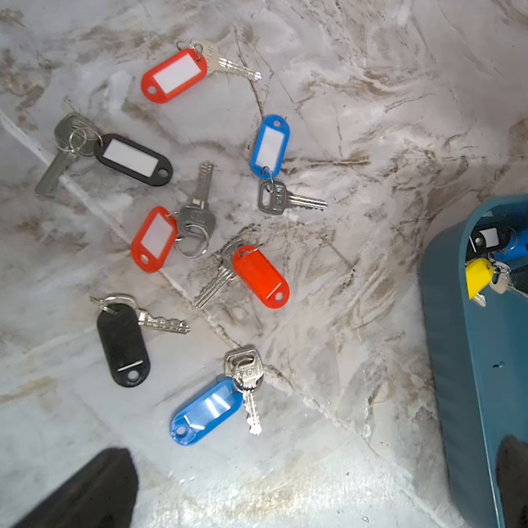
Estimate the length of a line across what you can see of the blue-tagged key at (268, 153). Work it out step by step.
True size ≈ 4.8 cm
Endpoints: (261, 178), (280, 117)
Size in pixels = sqrt((280 - 261)^2 + (178 - 117)^2) = 64 px
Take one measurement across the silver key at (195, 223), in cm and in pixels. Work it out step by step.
True size ≈ 5.9 cm
Endpoints: (193, 258), (199, 167)
Size in pixels = sqrt((199 - 193)^2 + (258 - 167)^2) = 91 px
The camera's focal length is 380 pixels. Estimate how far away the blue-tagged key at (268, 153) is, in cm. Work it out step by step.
Distance from the camera = focal length * true size / size in pixels = 380 * 4.8 / 64 = 28.5 cm
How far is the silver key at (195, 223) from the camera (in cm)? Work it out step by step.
Distance from the camera = focal length * true size / size in pixels = 380 * 5.9 / 91 = 24.6 cm
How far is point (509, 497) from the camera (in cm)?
8.9
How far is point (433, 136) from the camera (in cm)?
33.2
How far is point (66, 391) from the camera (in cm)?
22.1
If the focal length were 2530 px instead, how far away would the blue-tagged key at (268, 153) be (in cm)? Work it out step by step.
Distance from the camera = focal length * true size / size in pixels = 2530 * 4.8 / 64 = 189.8 cm
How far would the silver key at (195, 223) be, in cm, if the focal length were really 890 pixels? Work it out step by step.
Distance from the camera = focal length * true size / size in pixels = 890 * 5.9 / 91 = 57.7 cm
